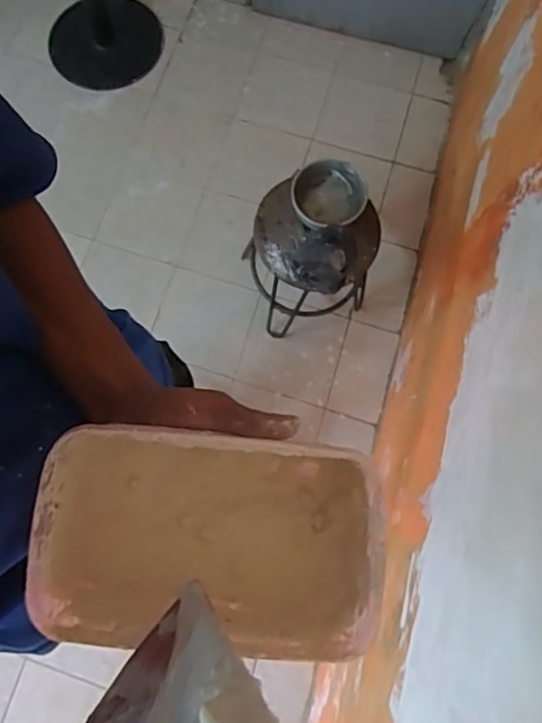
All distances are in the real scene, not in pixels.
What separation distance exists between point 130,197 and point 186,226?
228 mm

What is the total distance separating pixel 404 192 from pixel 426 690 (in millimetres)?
1495

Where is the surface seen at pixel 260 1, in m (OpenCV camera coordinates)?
(-0.037, -1.320, 1.965)

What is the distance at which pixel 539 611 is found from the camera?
0.69 meters

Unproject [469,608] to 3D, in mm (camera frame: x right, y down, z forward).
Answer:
(266, 327, 854)

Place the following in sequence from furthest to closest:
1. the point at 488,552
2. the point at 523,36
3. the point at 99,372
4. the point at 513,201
the point at 523,36 > the point at 513,201 > the point at 488,552 > the point at 99,372

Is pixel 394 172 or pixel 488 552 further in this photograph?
pixel 394 172

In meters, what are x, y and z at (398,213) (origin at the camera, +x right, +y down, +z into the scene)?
(0.436, -0.512, 1.962)

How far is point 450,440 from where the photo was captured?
108.6 cm

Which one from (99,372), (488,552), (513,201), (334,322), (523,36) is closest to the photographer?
(99,372)

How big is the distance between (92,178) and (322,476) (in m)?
1.83

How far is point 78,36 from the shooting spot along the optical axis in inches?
77.05

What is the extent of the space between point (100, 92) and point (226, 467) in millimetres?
1999

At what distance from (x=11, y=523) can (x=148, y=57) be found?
6.702ft

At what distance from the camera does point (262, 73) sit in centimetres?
197.0

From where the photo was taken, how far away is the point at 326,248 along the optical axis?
133.6cm

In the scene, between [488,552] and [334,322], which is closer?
[488,552]

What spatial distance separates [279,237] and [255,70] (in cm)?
88.9

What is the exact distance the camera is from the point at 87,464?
0.38 m

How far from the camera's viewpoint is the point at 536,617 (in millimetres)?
700

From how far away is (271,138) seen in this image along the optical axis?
1.96 m

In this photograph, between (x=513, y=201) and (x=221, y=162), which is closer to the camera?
(x=513, y=201)

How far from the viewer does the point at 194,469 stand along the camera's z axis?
1.300 ft
